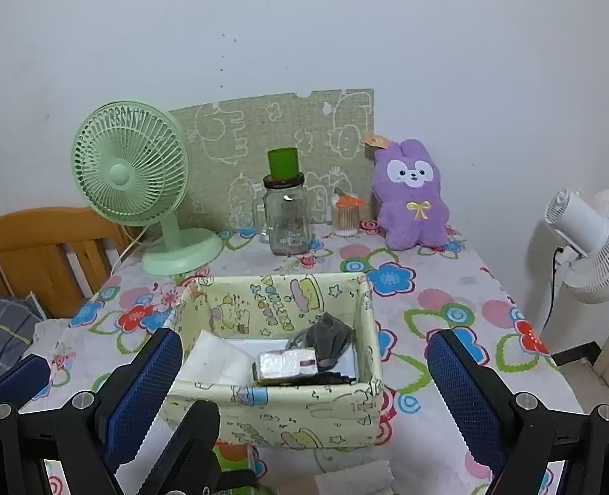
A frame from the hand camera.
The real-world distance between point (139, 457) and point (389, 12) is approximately 31.2in.
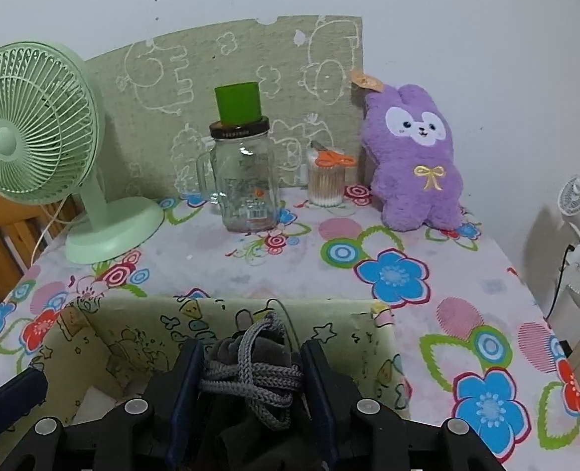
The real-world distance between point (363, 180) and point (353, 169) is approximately 1.1in.
